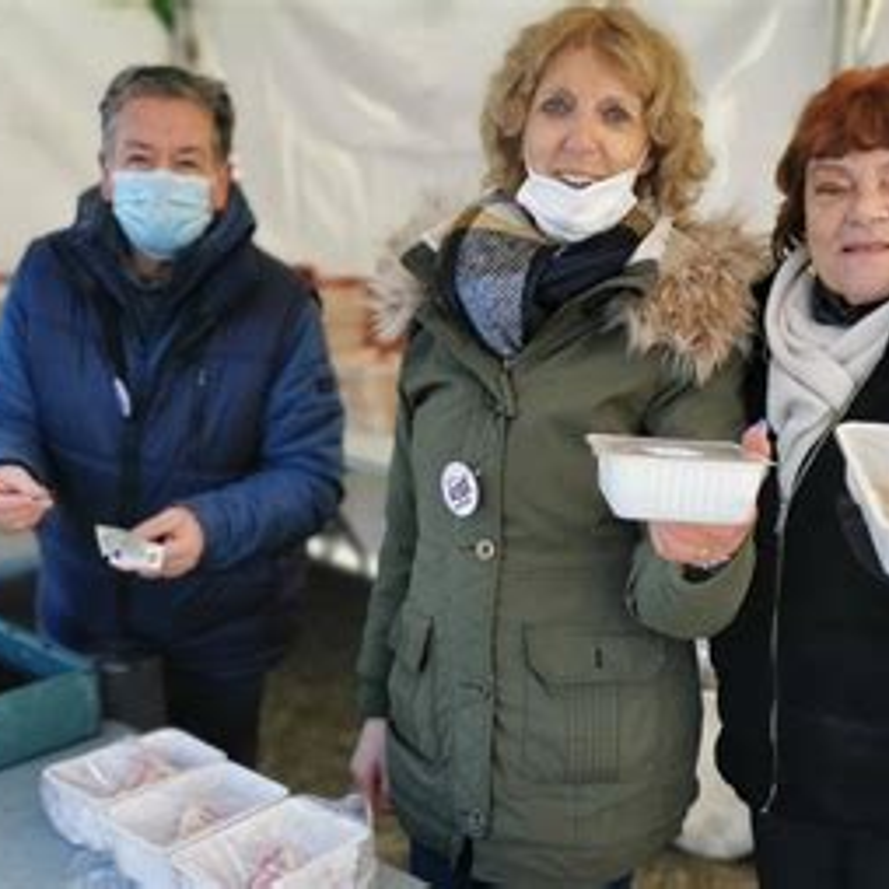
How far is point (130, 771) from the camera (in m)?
1.532
